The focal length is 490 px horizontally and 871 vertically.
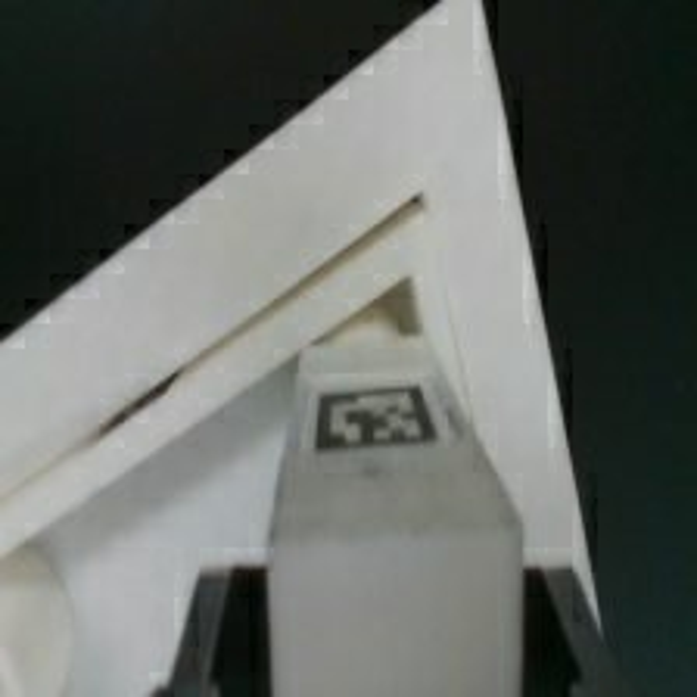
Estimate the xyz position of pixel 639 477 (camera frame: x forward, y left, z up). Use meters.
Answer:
(0.151, -0.087, -0.023)

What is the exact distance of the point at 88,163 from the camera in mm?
139

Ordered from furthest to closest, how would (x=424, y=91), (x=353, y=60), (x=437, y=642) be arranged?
(x=353, y=60), (x=424, y=91), (x=437, y=642)

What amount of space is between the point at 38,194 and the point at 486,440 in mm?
129

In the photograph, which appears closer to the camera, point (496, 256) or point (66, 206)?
point (496, 256)

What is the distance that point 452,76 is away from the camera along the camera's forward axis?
0.110 m

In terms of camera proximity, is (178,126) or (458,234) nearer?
(458,234)

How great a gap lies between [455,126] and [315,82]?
0.044m

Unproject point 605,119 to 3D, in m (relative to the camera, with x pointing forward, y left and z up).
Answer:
(0.138, -0.070, 0.035)

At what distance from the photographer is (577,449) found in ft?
0.490

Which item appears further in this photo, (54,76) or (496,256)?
(54,76)

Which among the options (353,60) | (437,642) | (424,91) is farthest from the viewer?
(353,60)

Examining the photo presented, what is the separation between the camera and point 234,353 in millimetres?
118

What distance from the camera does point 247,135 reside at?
5.44 inches

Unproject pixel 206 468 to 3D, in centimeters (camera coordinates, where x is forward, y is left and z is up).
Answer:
(15.1, 4.5, -2.2)

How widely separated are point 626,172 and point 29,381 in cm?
16.0

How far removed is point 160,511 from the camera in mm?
153

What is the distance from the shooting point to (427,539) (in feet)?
0.201

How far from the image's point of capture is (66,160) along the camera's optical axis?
139mm

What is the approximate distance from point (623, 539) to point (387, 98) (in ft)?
0.357

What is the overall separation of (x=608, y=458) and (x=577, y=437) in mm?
11

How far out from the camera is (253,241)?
0.115 m

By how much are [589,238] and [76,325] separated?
137 mm
